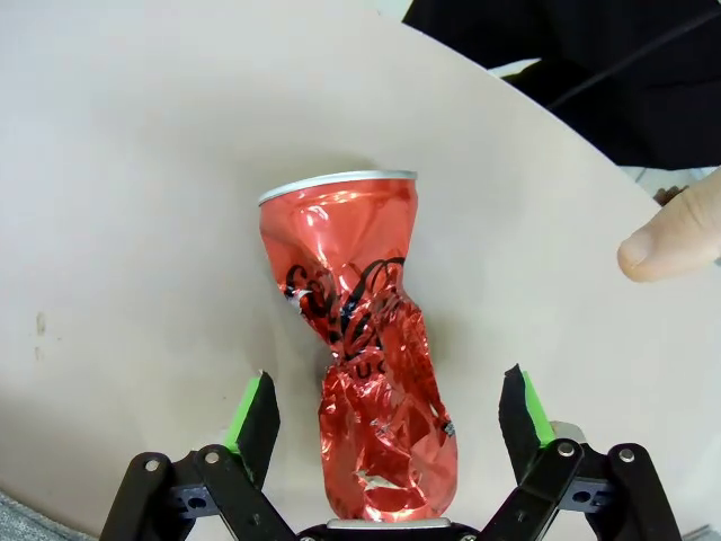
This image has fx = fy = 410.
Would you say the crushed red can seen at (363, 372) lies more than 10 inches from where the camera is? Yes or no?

no

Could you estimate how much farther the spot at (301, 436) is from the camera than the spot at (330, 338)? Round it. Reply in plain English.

It's 2 inches farther away.

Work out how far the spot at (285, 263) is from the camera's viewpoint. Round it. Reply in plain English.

The depth is 5 inches.

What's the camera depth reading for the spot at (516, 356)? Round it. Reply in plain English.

Depth: 7 inches.

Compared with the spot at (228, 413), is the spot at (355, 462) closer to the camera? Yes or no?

yes

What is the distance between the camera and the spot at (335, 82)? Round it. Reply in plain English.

Its depth is about 6 inches.

